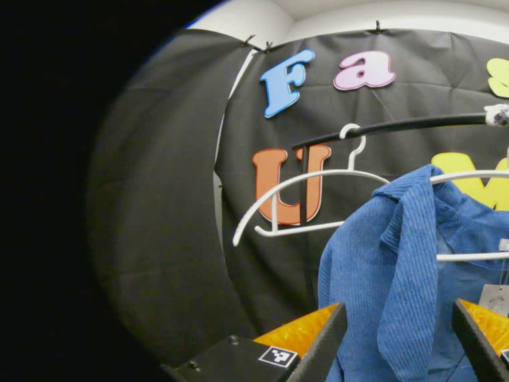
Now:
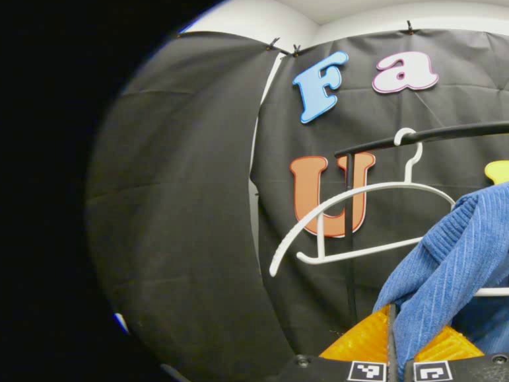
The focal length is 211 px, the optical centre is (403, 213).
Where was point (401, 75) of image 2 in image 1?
[360, 73]
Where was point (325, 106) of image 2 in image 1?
[288, 101]
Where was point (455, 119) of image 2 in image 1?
[406, 114]
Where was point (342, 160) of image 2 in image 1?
[300, 153]
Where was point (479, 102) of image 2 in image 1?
[431, 99]
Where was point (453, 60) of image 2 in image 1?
[413, 59]
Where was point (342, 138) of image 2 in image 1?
[301, 132]
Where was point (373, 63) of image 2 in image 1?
[337, 62]
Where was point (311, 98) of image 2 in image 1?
[276, 94]
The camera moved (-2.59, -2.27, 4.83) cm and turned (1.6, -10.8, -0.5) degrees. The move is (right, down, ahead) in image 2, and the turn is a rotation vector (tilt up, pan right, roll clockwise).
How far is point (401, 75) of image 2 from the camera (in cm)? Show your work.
In image 1: (360, 73)
Lens distortion: too large to triangulate
Depth: about 55.3 cm
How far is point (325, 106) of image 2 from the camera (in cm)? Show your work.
In image 1: (288, 101)
Lens distortion: too large to triangulate
Depth: about 58.7 cm
